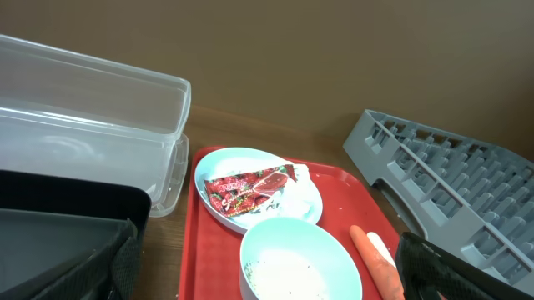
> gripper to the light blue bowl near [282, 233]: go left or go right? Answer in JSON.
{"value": "right"}
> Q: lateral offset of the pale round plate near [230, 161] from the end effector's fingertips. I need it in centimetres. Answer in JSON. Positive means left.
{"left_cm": 5.6}
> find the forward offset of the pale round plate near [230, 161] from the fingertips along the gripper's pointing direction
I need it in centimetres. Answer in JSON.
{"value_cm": 29.9}
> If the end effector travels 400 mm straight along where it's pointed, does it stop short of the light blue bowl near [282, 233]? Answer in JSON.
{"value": false}
